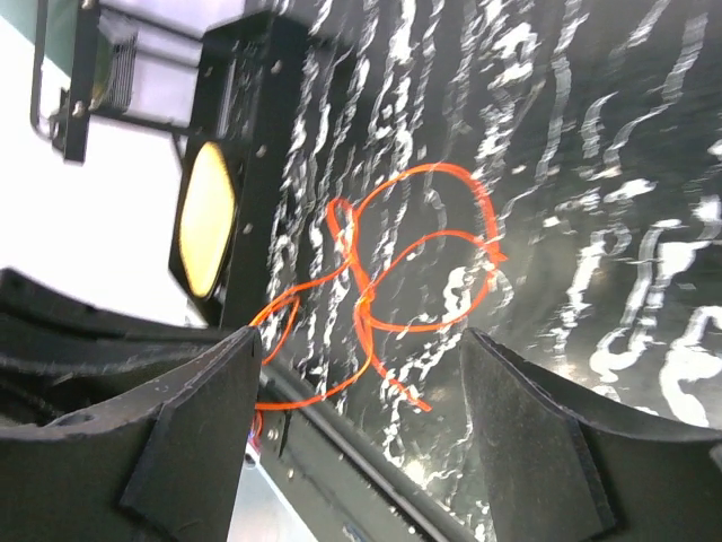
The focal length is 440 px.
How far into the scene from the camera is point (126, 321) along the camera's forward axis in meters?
0.218

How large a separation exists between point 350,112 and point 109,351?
0.368 meters

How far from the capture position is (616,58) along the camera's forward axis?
280mm

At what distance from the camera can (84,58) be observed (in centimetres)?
40.8

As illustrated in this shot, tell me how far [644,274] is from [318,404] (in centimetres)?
38.3

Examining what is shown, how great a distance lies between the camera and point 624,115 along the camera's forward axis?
0.276m

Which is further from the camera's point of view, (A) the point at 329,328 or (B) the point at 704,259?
(A) the point at 329,328

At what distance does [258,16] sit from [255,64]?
0.467 feet

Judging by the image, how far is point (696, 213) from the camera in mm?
247

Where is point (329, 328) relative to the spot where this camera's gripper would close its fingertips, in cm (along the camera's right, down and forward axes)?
(-3.9, 4.0, 35.9)

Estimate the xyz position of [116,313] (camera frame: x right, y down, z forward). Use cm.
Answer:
(-12.4, 1.9, 21.9)

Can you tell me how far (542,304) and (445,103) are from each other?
0.193 meters

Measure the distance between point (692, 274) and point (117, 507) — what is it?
291 millimetres

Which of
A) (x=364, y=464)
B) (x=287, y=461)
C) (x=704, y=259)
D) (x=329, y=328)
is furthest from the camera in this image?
(x=287, y=461)

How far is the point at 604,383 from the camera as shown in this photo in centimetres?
28.3

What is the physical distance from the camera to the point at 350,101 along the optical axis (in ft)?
1.592

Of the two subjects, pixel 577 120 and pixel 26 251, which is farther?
pixel 26 251

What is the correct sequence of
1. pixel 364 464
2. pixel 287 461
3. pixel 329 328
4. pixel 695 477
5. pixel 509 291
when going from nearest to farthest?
pixel 695 477, pixel 509 291, pixel 364 464, pixel 329 328, pixel 287 461

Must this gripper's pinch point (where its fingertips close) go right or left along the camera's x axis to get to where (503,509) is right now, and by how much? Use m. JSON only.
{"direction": "right", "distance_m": 0.034}

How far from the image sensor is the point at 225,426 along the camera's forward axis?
0.108m

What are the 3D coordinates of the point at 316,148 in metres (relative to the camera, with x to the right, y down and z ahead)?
(-0.059, -0.154, 0.534)

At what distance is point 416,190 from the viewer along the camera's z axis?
0.410m

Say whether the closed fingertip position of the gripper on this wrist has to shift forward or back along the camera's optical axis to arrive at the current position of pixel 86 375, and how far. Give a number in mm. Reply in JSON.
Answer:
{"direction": "forward", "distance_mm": 34}

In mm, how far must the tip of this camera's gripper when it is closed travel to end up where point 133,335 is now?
130

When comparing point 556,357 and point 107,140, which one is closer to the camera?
point 556,357

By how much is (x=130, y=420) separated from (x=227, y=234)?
21.72 inches

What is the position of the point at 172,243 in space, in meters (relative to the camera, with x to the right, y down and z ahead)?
(-0.340, -0.057, 0.774)
